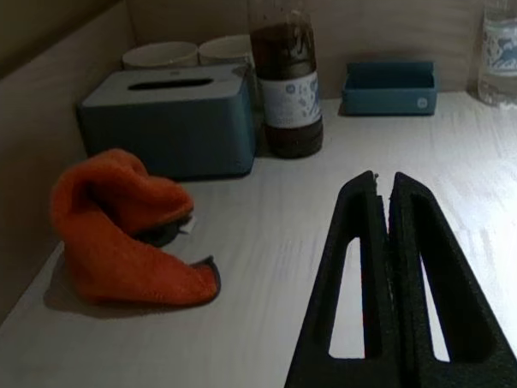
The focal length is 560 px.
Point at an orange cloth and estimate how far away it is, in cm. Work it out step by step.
Location: (122, 244)
Opposite edges: (99, 153), (155, 307)
Size in pixels = √((155 - 99)² + (307 - 153)²) = 164 px
True size ≈ 12.7 cm
Distance = focal length · true size / size in pixels = 560 · 12.7 / 164 = 43.4 cm
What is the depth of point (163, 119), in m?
0.542
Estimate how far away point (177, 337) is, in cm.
39.4
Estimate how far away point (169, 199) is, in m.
0.477
